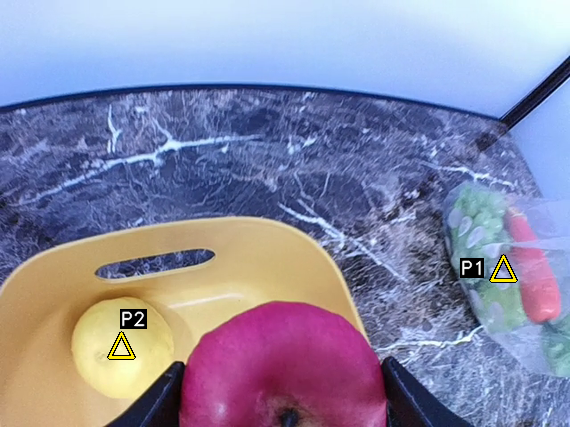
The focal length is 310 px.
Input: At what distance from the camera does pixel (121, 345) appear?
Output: 16.0 cm
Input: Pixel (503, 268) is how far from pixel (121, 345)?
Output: 35.2 cm
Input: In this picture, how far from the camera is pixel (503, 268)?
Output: 26.1 cm
